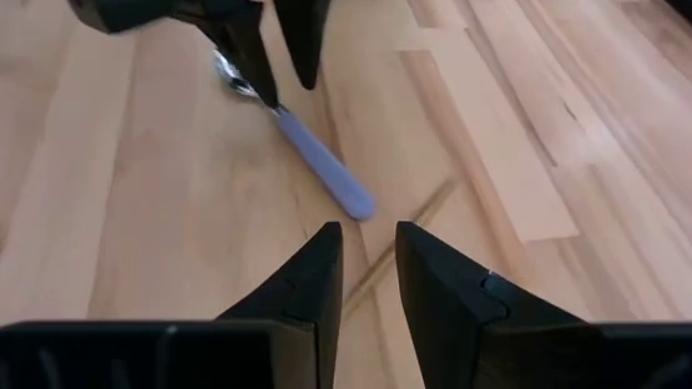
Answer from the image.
Query: How far off is the spoon at (348,191) from the hand's fingertips?
Result: 130 millimetres
